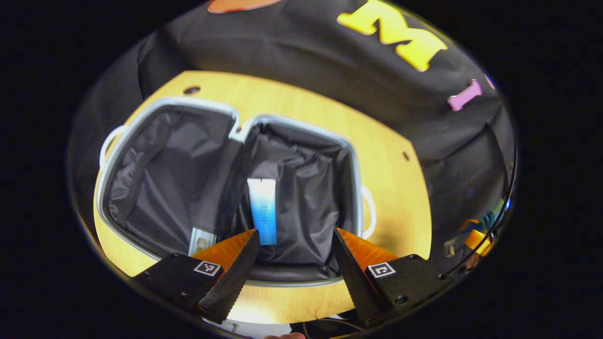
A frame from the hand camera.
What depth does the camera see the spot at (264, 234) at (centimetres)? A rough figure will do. 20 cm.
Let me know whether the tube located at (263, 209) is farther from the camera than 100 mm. yes
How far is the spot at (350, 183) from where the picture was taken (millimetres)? I'd estimate 259 mm.
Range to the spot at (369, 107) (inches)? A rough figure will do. The depth is 19 in.
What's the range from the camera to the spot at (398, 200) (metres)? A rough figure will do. 0.39 m from the camera.
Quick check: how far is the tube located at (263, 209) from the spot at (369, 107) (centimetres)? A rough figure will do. They're about 54 cm apart.
